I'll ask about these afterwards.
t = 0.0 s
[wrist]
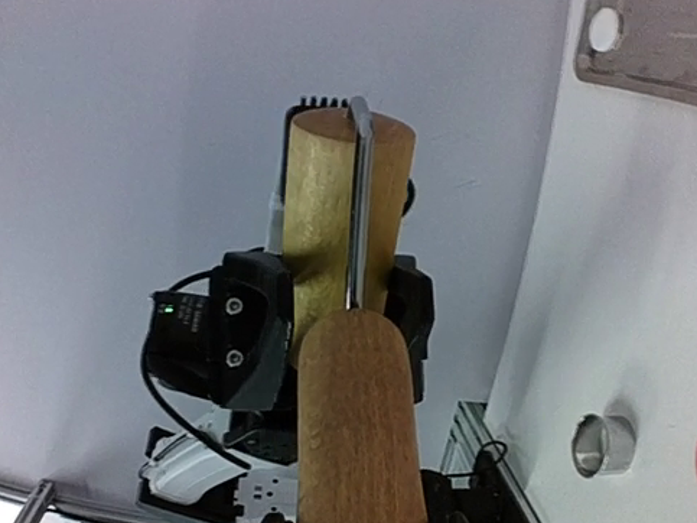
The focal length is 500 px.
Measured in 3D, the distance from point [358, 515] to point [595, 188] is 0.52 meters.
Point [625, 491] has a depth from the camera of 0.37 meters.
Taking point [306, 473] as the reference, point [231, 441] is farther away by 0.24 meters.
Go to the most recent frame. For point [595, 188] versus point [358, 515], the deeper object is point [595, 188].
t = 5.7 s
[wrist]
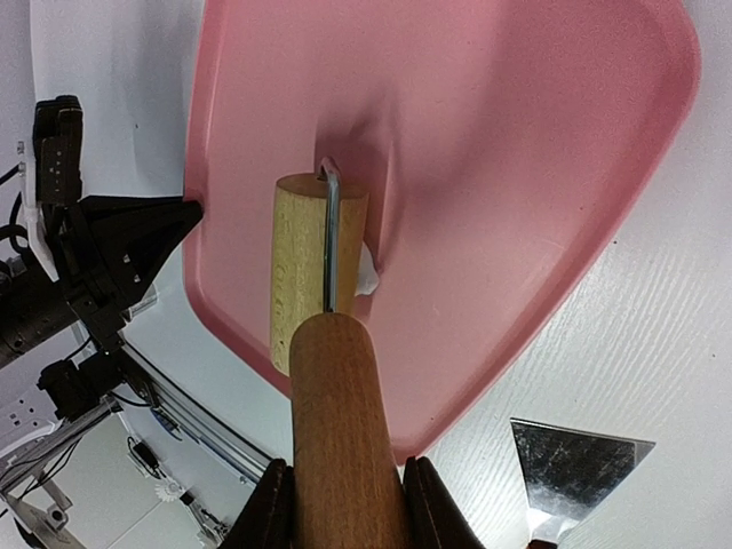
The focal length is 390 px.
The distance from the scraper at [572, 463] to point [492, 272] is 0.13 meters.
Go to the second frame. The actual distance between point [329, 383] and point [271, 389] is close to 0.24 meters.
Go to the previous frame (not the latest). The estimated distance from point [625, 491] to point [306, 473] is 0.42 meters.
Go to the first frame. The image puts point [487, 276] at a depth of 0.70 meters.
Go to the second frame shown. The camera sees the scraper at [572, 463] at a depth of 0.18 meters.
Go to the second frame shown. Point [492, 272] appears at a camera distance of 0.17 meters.
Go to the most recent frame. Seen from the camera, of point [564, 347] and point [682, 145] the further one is point [564, 347].
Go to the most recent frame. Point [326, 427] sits 0.09 meters from the camera.
